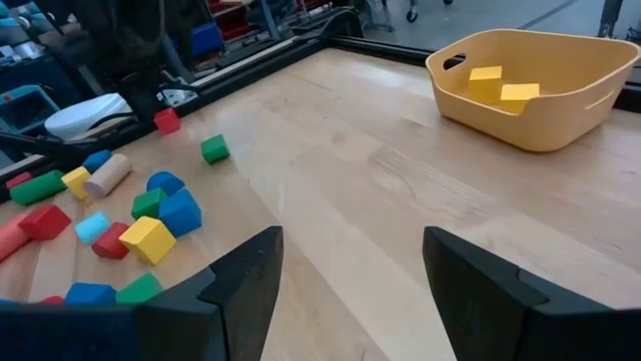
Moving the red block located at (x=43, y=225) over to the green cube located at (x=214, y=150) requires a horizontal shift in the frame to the right.
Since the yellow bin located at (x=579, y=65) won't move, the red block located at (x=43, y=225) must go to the right in the image to meet it.
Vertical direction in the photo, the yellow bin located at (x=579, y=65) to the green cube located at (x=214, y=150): down.
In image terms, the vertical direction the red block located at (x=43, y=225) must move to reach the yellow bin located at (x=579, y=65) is up.
